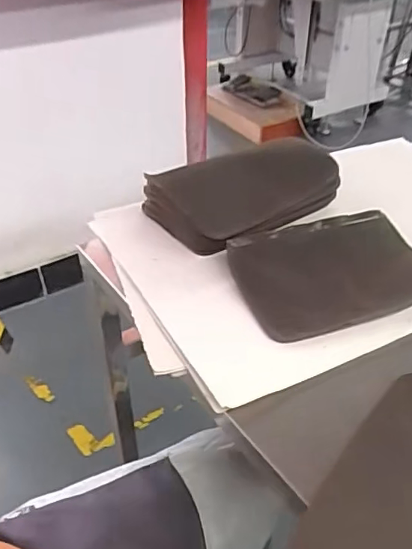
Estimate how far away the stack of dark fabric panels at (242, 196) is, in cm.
66.3
